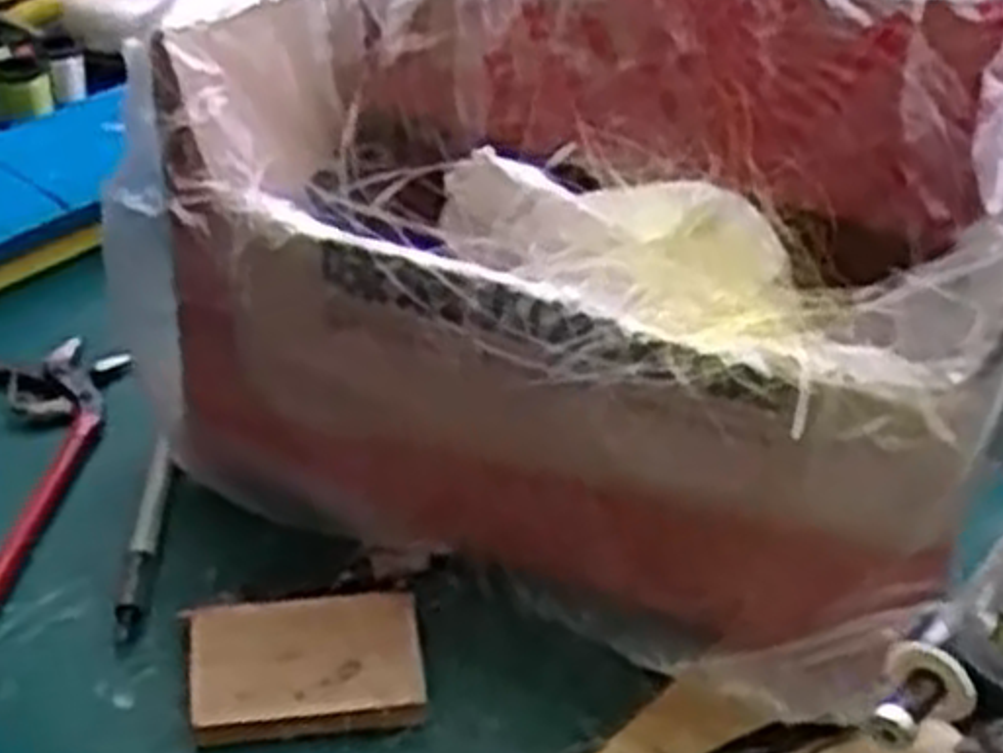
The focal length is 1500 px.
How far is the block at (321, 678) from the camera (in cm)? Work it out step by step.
Endpoints: (187, 681), (423, 657)
Actual size ≈ 7.6 cm
Size in pixels = √((423 - 187)² + (681 - 657)²) = 237 px
Distance = focal length · actual size / size in pixels = 1500 · 7.6 / 237 = 48.1 cm
